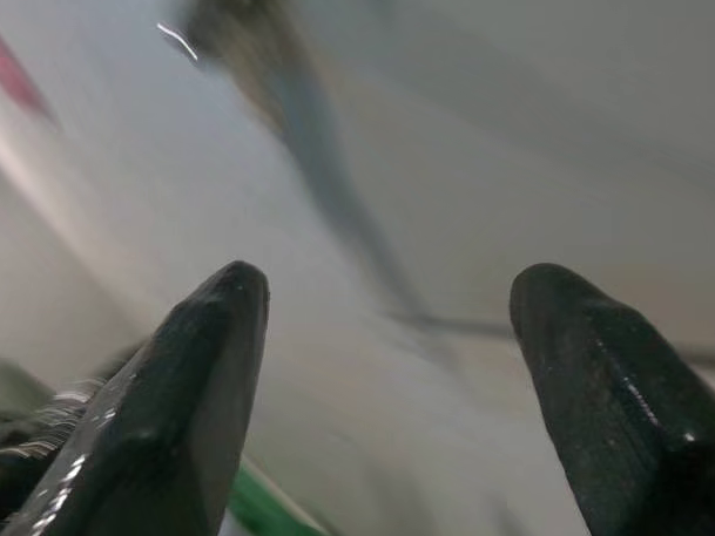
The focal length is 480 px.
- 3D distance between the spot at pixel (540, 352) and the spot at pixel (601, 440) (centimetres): 2.3
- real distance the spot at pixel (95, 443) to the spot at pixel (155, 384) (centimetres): 0.9
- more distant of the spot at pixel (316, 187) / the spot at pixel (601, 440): spot at pixel (316, 187)
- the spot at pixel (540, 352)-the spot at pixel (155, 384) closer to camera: spot at pixel (155, 384)
